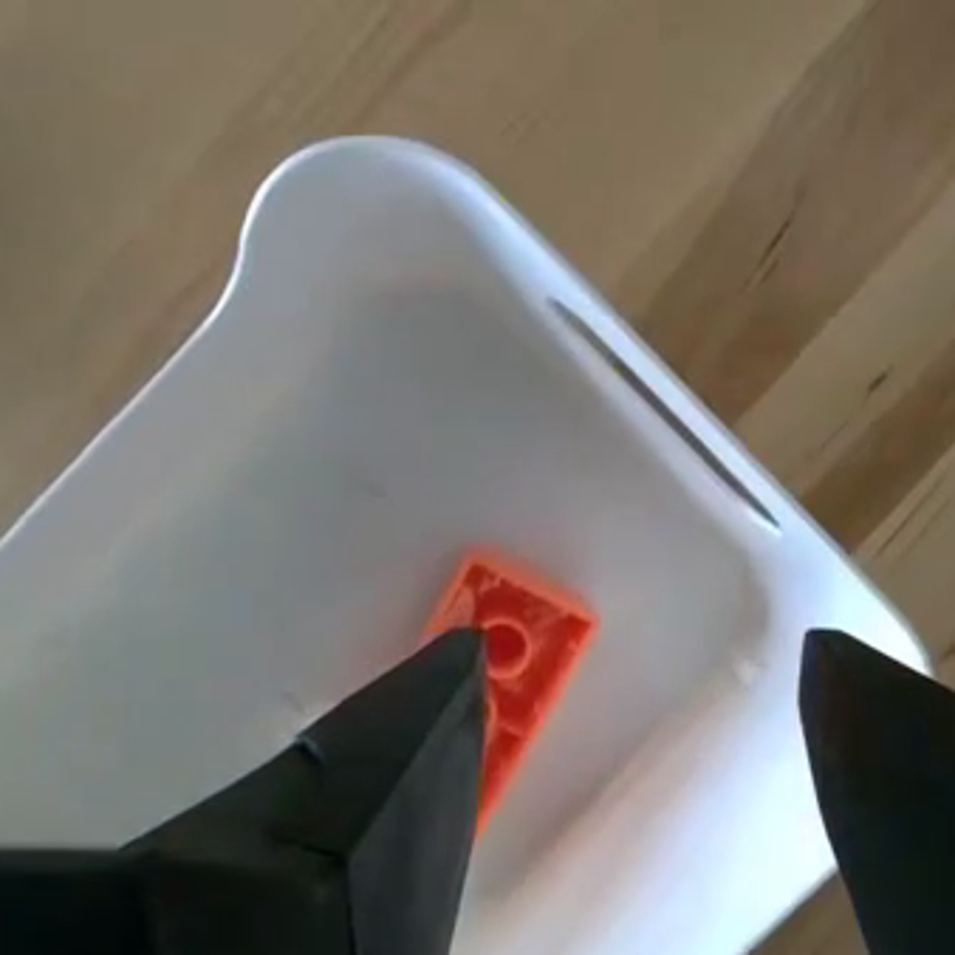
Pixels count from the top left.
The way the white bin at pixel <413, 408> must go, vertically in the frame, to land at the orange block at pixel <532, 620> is down.
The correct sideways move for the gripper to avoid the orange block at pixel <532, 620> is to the right.
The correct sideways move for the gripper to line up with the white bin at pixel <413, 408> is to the left.
